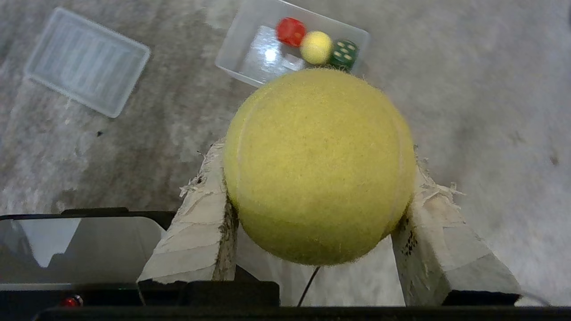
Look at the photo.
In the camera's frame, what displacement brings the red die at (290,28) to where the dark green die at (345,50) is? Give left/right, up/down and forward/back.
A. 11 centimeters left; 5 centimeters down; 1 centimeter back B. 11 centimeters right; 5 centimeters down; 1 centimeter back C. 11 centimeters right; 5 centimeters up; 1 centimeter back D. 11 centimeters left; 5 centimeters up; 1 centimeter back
B. 11 centimeters right; 5 centimeters down; 1 centimeter back
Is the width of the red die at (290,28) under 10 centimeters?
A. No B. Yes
B. Yes
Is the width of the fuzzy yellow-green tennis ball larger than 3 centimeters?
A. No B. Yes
B. Yes
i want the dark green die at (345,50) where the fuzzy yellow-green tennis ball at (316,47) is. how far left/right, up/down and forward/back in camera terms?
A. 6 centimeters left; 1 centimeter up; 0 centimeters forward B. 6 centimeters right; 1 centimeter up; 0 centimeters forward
A. 6 centimeters left; 1 centimeter up; 0 centimeters forward
